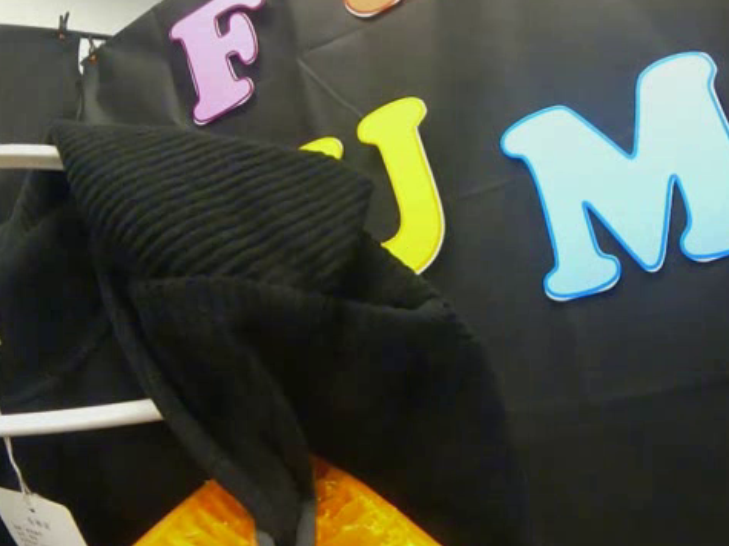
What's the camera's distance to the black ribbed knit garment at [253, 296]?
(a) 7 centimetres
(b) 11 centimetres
(b) 11 centimetres
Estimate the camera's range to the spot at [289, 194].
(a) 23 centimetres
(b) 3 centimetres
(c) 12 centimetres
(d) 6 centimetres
(c) 12 centimetres
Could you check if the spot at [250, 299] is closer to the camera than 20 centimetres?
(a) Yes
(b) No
(a) Yes
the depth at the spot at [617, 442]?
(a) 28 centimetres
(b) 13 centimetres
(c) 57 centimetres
(c) 57 centimetres
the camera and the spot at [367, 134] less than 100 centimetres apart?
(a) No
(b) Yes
(b) Yes
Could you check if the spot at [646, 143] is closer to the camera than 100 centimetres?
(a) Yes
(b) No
(a) Yes
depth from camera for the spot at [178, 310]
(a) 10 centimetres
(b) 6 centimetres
(a) 10 centimetres
